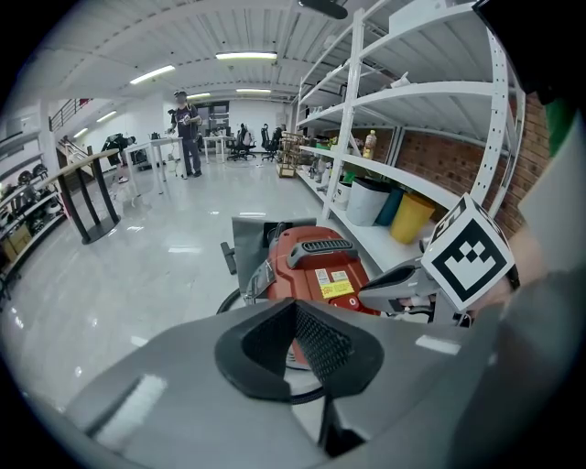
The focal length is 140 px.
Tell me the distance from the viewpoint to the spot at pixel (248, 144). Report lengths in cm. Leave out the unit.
393.3
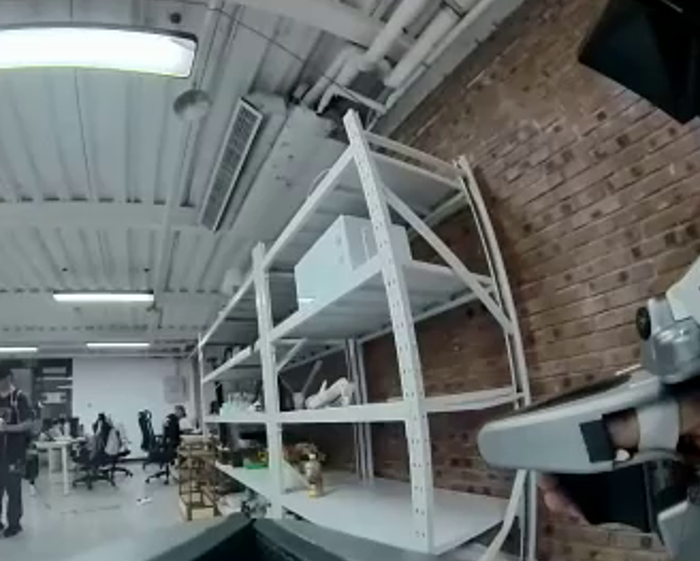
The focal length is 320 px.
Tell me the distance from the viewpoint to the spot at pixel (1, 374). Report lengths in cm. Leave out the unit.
162.6
